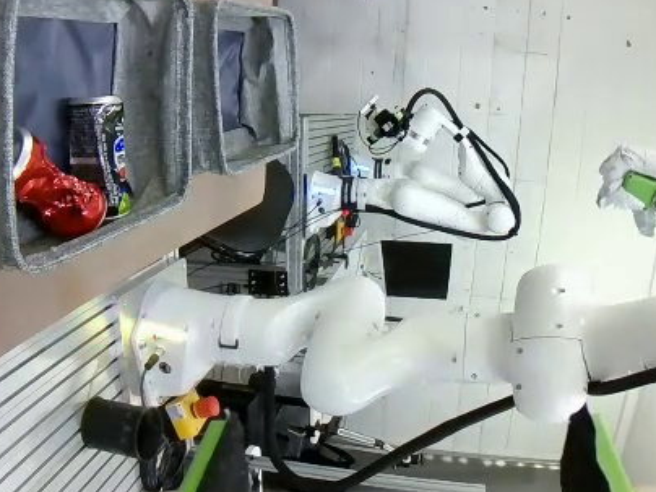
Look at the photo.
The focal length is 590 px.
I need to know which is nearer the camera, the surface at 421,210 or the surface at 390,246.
surface at 421,210
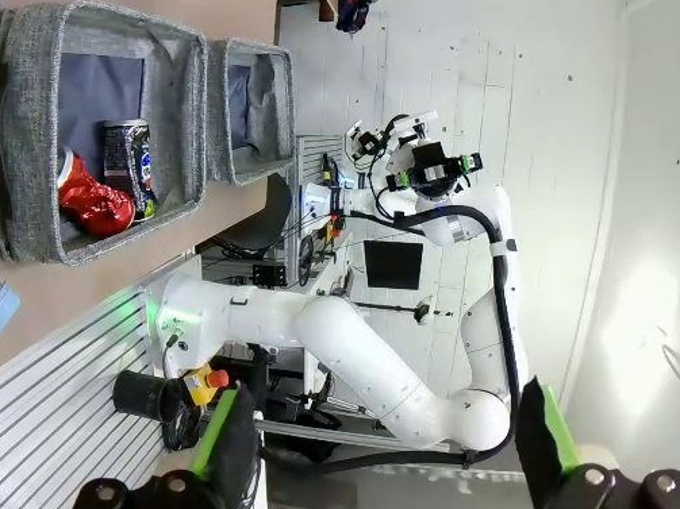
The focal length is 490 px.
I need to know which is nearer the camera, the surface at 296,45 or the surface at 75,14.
surface at 75,14
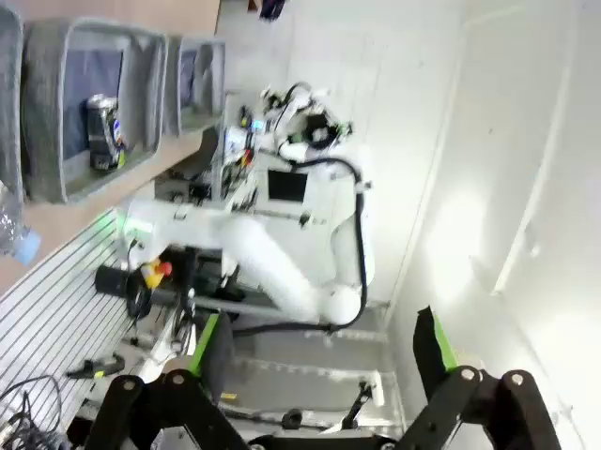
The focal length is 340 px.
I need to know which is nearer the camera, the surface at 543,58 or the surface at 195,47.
surface at 195,47
